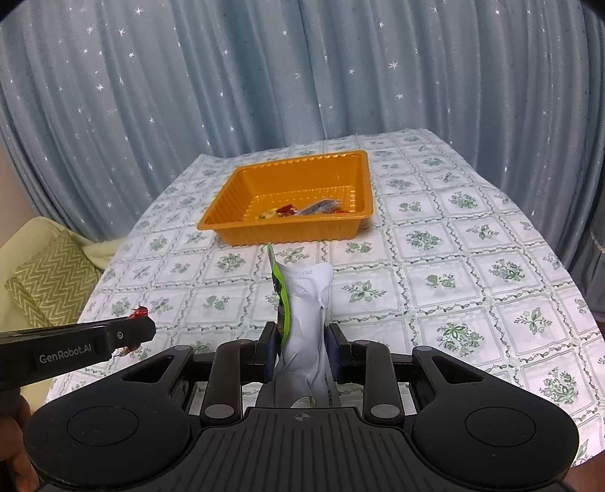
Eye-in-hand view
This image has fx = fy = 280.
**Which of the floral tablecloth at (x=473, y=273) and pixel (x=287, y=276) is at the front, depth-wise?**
pixel (x=287, y=276)

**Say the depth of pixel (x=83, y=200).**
1048 millimetres

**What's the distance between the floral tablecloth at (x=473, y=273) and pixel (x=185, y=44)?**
979 millimetres

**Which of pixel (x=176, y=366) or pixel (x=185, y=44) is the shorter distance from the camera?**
pixel (x=176, y=366)

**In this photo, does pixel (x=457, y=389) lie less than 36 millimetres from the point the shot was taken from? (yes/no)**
no

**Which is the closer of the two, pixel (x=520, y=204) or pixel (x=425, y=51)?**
pixel (x=425, y=51)

